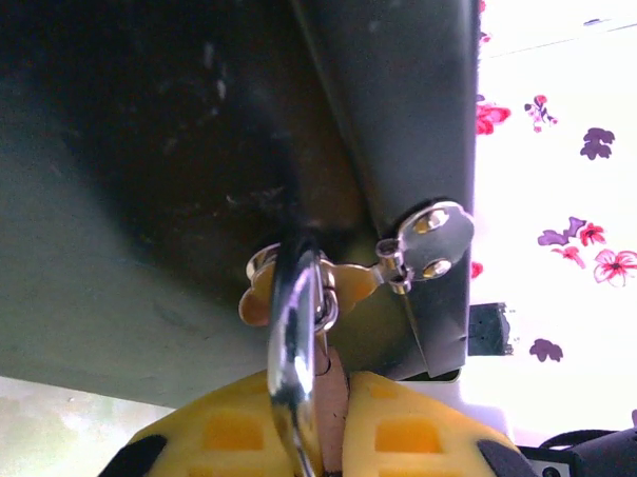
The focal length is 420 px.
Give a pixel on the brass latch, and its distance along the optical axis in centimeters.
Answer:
[347,282], 8.5 centimeters

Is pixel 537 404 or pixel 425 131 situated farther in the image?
pixel 537 404

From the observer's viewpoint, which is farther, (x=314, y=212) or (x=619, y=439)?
(x=619, y=439)

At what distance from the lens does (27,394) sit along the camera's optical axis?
0.410ft

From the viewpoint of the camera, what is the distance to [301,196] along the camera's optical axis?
6.7cm

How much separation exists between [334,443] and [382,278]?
3.4 cm

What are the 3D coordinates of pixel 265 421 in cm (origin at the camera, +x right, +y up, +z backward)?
(-0.9, -3.0, -6.8)

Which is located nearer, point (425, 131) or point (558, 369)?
point (425, 131)

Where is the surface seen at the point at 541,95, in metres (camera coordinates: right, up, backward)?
(0.376, 0.242, -0.698)

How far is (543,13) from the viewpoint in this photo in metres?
0.654

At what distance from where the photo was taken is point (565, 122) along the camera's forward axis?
67.6 cm

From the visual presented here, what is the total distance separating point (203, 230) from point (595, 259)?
0.689 metres

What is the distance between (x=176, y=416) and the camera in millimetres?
70

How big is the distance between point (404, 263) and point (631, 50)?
2.712 ft

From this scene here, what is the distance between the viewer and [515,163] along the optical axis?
0.681 meters

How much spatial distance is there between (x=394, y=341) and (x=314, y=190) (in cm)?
8.3

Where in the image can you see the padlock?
(294, 352)

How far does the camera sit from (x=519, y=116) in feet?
2.296

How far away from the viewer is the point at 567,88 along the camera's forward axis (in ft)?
2.256
